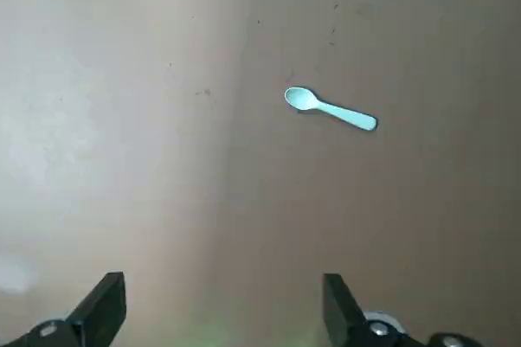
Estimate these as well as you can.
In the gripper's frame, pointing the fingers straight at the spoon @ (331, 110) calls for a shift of 14.6 cm to the right and 8.9 cm up.
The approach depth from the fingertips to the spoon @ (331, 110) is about 40.1 cm.
